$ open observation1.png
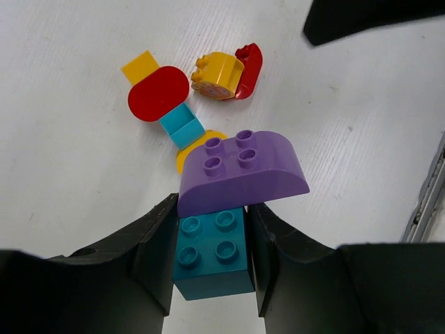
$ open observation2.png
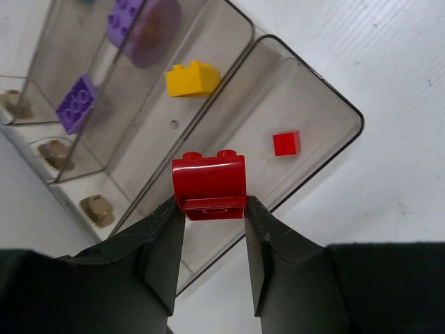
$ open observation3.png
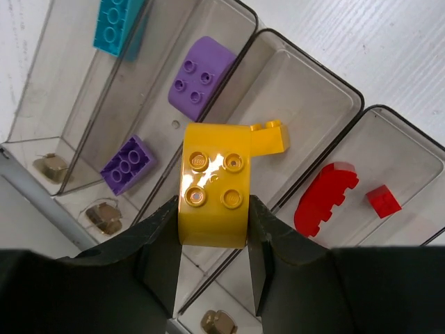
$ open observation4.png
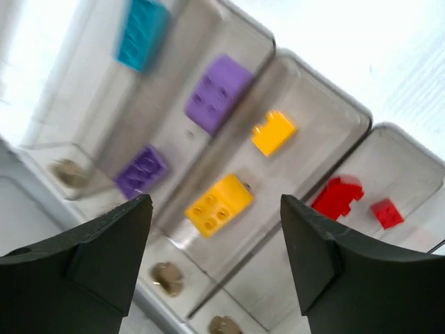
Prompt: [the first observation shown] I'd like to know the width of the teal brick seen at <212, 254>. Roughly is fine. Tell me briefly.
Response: The teal brick seen at <212, 254>: about 29 millimetres.

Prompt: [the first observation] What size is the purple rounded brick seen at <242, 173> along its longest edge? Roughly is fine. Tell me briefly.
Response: It measures roughly 57 millimetres.

